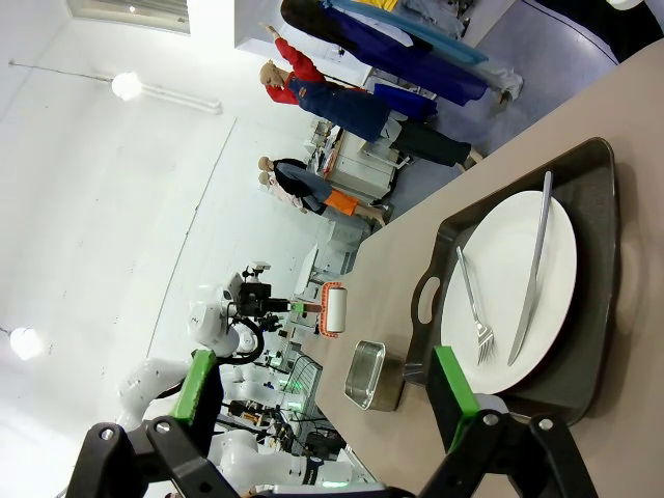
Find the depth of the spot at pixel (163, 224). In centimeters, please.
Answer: 473.4 cm.
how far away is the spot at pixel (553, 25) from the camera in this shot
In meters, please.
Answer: 1.649 m.
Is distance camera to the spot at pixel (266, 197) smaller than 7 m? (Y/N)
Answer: Y.
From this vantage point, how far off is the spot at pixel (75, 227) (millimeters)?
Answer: 4283 mm.
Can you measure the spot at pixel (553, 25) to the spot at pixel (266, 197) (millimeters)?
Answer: 4127 mm.
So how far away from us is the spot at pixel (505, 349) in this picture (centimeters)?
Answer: 39.8 cm.
